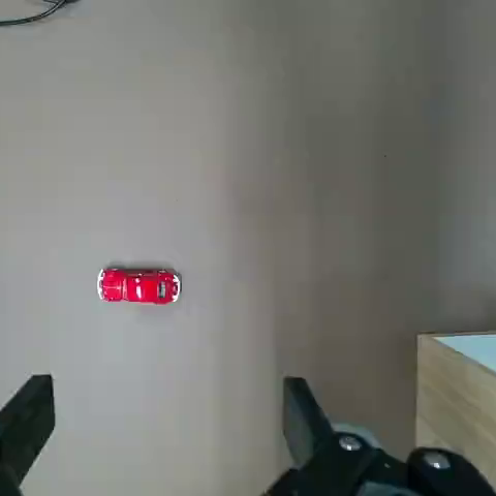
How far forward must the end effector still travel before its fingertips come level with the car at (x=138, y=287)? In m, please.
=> 0.400 m
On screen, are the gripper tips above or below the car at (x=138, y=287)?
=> below
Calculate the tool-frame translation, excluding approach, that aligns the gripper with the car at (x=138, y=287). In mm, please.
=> left: 72 mm, down: 48 mm
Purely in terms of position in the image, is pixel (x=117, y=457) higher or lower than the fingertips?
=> lower
